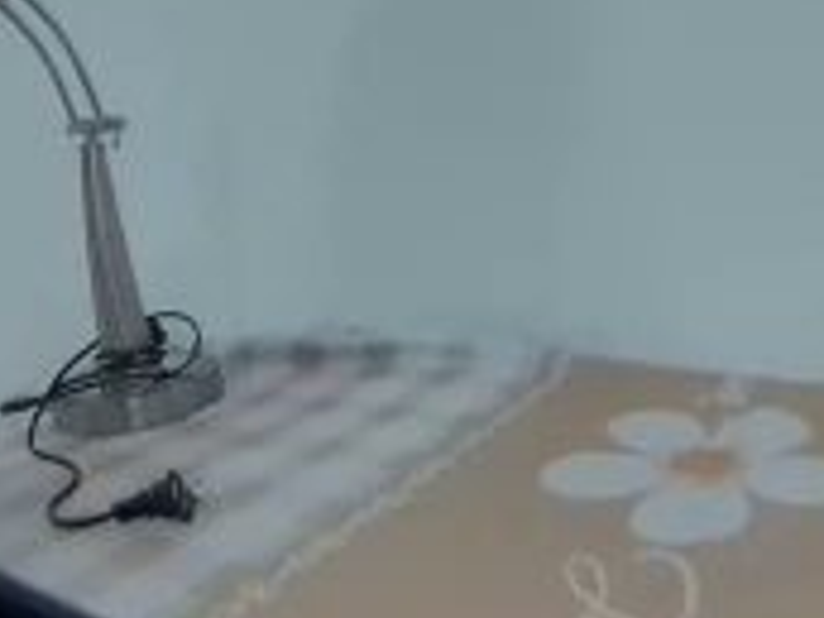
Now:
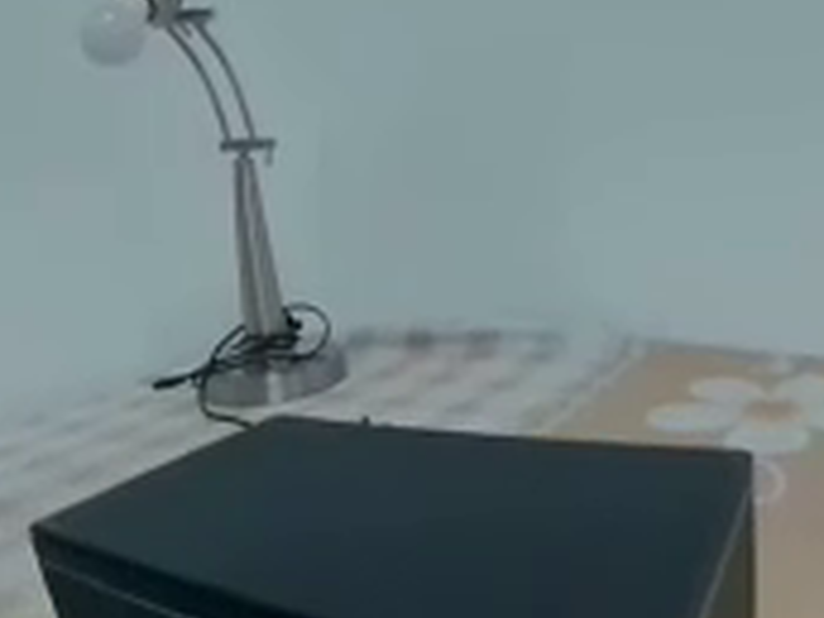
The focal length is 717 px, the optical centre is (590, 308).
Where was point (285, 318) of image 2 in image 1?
[149, 329]
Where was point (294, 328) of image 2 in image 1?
[159, 340]
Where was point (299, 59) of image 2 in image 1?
[191, 30]
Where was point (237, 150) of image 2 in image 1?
[83, 133]
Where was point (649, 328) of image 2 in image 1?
[578, 342]
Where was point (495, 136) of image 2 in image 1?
[398, 112]
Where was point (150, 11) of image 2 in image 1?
out of view
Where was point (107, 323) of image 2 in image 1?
out of view
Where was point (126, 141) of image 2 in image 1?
out of view
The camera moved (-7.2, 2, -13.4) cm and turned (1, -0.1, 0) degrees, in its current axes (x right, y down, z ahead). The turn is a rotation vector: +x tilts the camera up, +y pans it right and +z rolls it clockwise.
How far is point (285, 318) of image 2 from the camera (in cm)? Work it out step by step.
Same point in image 1: (149, 329)
Lens distortion: too large to triangulate
Depth by eye ≈ 70.5 cm
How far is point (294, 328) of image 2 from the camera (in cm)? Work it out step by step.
Same point in image 1: (159, 340)
Lens distortion: too large to triangulate
Depth by eye ≈ 71.5 cm
